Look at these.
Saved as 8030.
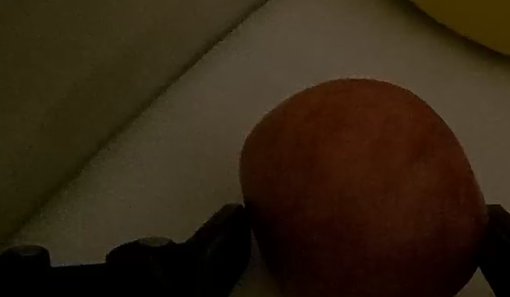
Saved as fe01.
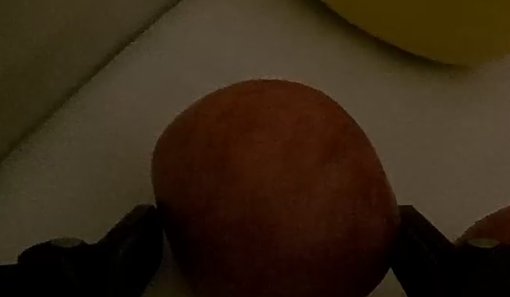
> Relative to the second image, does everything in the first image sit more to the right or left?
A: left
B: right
B
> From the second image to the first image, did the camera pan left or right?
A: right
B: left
B
